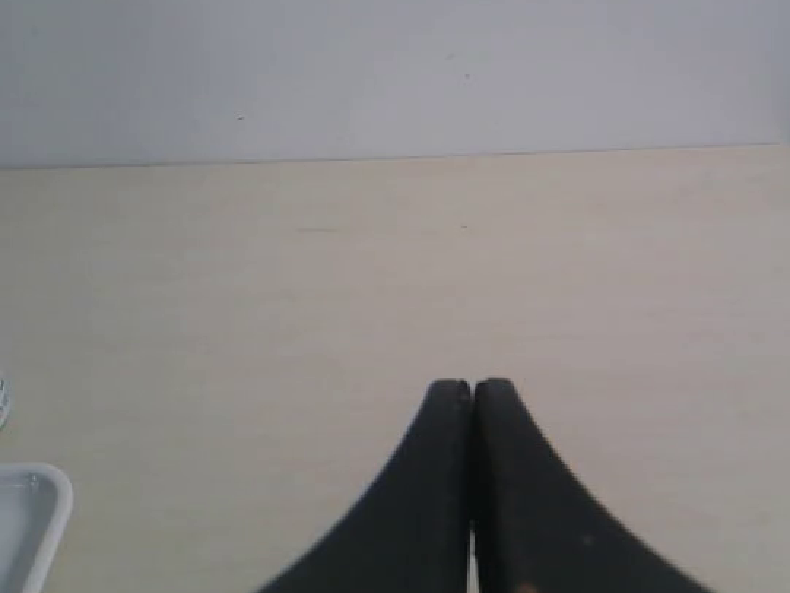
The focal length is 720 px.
the tray @ 32,532 left-right relation to gripper:
left
forward distance from the gripper tips along the approach axis to the tray @ 32,532:
6.1 inches
Aim at the tray @ 32,532 image vertical direction:
down
